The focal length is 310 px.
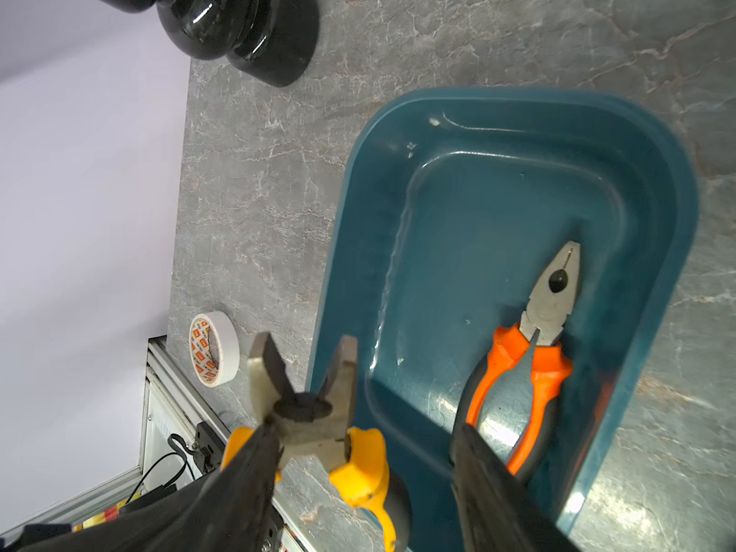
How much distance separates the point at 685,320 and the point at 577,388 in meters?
0.061

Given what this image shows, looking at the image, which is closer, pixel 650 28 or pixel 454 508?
pixel 650 28

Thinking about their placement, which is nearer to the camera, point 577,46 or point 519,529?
point 519,529

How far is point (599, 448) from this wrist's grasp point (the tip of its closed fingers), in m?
0.105

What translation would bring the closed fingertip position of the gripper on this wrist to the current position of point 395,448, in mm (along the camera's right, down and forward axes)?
(24, 83, 161)

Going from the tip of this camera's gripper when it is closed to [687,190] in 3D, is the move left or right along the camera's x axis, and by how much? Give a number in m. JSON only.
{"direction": "right", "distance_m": 0.119}

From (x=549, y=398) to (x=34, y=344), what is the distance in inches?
26.12

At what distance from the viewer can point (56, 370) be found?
488 millimetres

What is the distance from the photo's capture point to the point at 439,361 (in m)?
0.237

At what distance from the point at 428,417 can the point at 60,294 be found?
1.819 ft

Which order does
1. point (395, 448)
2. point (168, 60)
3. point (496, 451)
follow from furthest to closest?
point (168, 60), point (395, 448), point (496, 451)

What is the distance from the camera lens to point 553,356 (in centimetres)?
18.3

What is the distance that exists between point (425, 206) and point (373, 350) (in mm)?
120

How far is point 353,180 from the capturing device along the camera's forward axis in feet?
0.651

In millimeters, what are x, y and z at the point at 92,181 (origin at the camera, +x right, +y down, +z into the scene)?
(-397, -127, 432)

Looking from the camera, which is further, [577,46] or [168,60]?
[168,60]

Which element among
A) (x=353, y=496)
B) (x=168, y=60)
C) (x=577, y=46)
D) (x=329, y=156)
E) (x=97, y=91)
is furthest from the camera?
(x=168, y=60)

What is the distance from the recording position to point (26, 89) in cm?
35.7

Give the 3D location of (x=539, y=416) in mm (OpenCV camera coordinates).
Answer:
(102, 78, 189)

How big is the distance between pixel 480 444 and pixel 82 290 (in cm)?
61.4

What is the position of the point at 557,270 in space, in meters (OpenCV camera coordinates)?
(0.109, -0.003, 0.181)

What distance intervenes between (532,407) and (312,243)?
0.225m

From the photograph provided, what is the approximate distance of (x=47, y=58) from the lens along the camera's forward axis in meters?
0.360

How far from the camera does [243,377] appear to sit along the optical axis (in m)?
0.404

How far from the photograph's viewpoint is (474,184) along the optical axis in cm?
21.3

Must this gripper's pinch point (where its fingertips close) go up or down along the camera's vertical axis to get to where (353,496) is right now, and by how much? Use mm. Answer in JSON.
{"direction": "down", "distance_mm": 25}

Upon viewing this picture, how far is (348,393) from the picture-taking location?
9.3 cm
